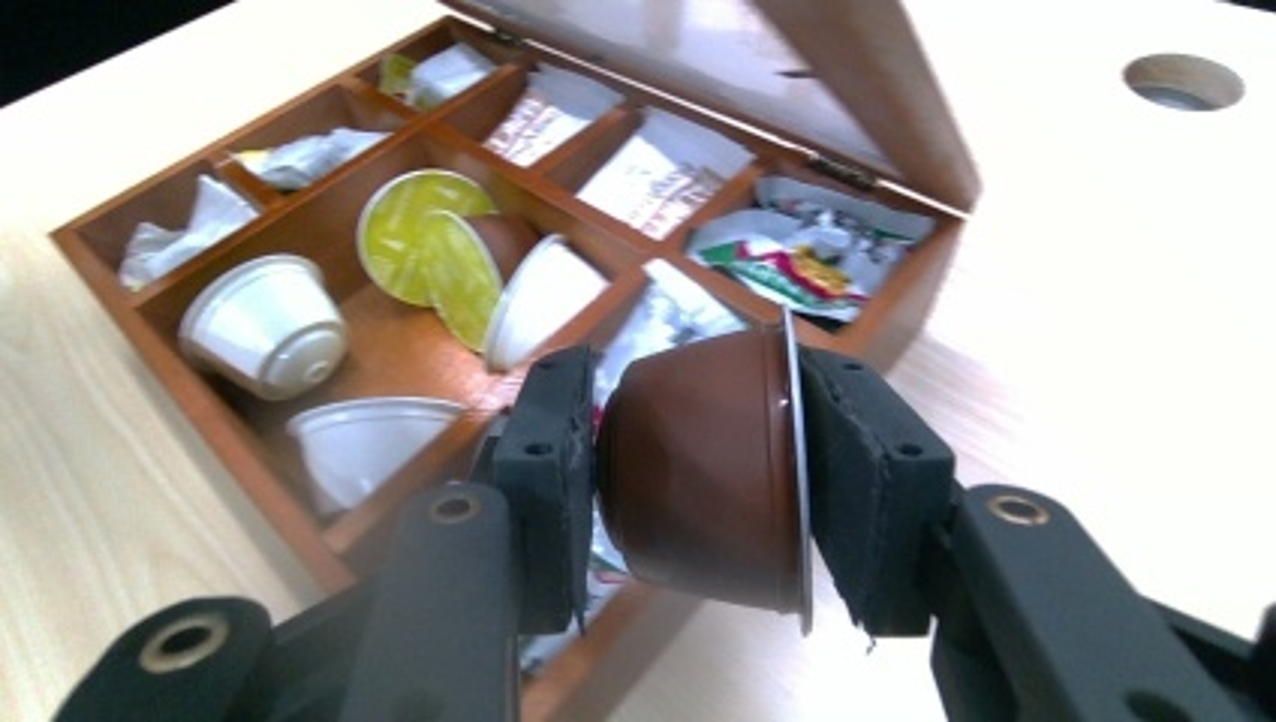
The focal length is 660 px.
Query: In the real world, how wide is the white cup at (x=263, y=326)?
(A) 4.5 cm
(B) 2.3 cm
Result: (A)
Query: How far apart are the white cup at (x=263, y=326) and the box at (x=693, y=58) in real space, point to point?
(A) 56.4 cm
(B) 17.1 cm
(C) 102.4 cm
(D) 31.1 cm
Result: (B)
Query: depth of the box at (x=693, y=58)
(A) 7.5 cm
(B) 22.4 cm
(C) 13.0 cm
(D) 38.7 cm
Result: (B)
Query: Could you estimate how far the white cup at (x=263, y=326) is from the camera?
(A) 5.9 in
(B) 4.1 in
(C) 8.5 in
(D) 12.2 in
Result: (C)
